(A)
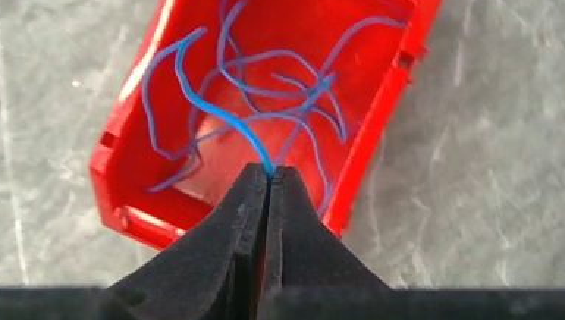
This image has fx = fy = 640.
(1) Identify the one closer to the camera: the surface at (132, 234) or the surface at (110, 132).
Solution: surface at (110, 132)
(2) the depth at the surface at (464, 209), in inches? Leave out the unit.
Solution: 14.2
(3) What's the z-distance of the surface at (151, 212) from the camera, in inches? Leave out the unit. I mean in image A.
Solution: 13.5
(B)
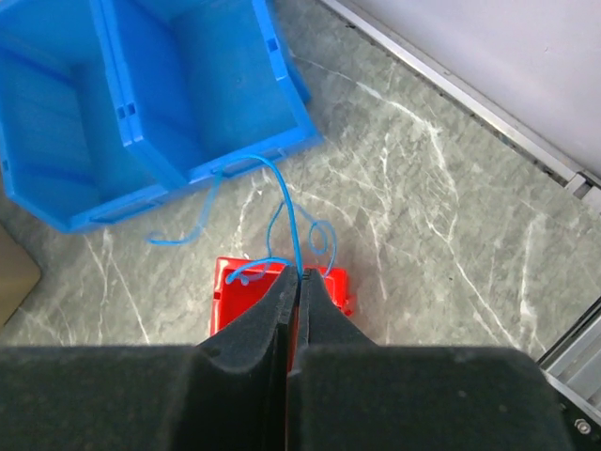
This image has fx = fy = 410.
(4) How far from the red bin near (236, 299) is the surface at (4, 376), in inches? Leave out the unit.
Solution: 14.3
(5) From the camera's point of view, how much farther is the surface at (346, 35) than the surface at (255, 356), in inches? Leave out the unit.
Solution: 14.5
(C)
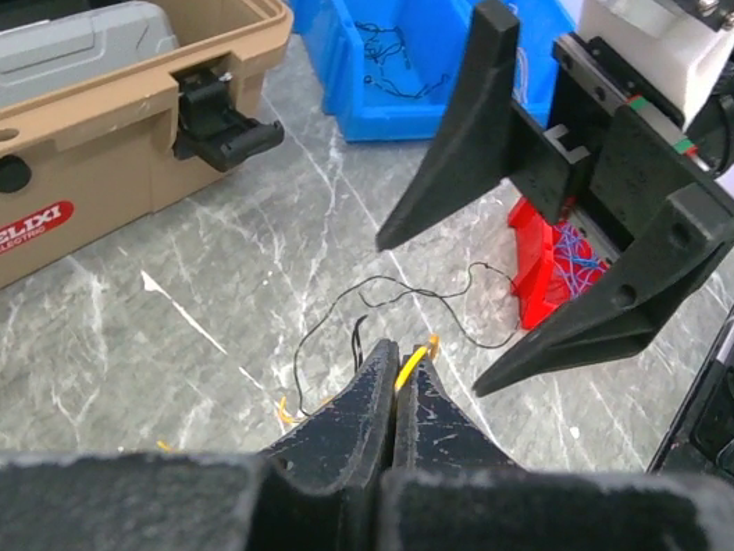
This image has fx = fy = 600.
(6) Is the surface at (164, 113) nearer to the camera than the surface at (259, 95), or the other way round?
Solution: surface at (164, 113)
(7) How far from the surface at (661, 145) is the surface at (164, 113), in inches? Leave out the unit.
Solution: 13.1
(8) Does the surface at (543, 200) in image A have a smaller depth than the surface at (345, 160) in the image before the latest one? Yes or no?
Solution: yes
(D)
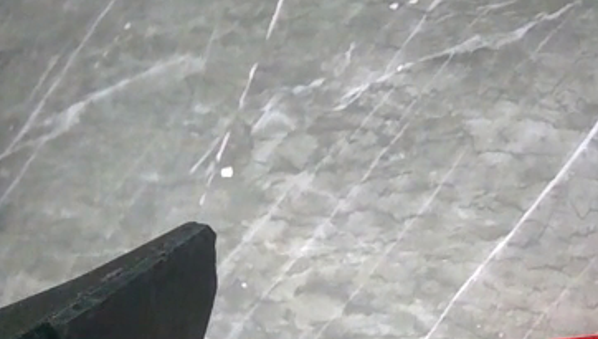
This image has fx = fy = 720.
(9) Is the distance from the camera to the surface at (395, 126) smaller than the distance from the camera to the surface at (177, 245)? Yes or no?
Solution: no
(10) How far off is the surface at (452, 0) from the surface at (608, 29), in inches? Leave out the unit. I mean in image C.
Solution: 19.4
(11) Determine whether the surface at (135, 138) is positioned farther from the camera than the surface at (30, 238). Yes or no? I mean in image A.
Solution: no
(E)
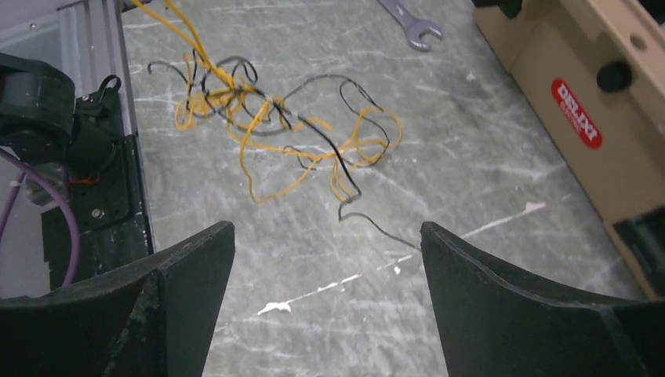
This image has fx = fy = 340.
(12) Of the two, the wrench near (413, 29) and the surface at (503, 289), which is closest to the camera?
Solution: surface at (503, 289)
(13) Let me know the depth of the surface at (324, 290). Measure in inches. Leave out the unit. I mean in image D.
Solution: 13.4
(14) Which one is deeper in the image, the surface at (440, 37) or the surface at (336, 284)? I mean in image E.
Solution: surface at (440, 37)
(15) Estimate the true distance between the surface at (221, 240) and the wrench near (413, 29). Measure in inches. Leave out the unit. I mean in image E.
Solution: 16.7
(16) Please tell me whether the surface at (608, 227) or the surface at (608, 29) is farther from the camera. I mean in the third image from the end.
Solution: surface at (608, 227)
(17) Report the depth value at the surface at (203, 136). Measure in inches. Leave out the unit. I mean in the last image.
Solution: 17.4
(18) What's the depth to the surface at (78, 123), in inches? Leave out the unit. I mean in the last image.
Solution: 15.0
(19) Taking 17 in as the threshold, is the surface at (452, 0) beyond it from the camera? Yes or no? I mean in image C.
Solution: yes
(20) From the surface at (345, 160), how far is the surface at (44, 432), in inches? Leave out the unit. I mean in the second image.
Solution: 16.3
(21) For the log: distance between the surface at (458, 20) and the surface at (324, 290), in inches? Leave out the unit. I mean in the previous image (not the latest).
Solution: 5.7
